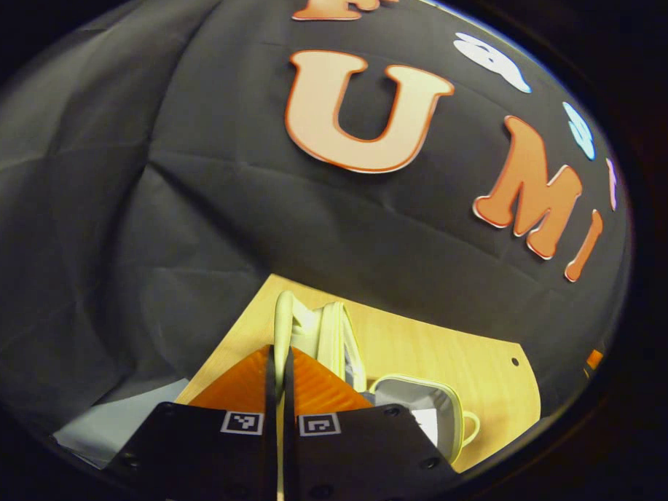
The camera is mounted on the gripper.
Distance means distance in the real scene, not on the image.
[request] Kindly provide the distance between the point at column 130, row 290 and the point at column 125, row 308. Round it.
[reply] Looks like 3 in.
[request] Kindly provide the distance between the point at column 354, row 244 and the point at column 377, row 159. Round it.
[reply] Looks like 10 in.
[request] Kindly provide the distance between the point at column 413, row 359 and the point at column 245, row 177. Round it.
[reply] Looks like 28 in.
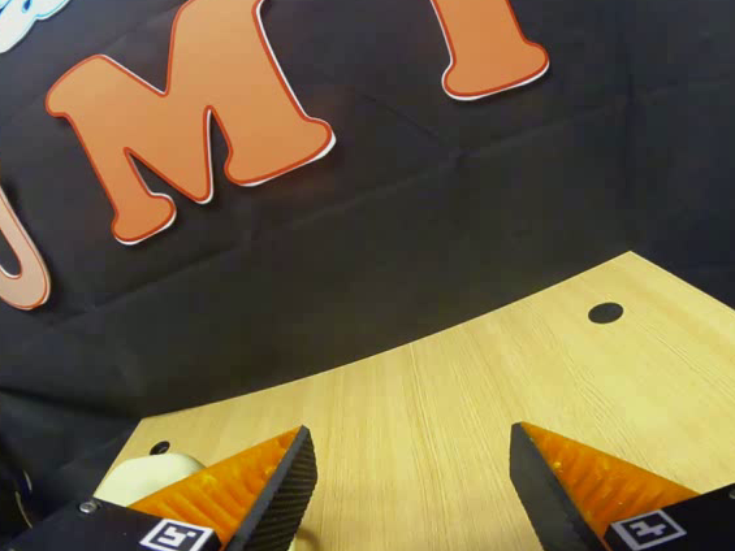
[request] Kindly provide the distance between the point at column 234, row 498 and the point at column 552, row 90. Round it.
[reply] Looks like 23 in.
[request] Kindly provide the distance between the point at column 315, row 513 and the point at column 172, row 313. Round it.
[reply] Looks like 16 in.
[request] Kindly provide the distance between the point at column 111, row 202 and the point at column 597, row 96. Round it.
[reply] Looks like 28 in.
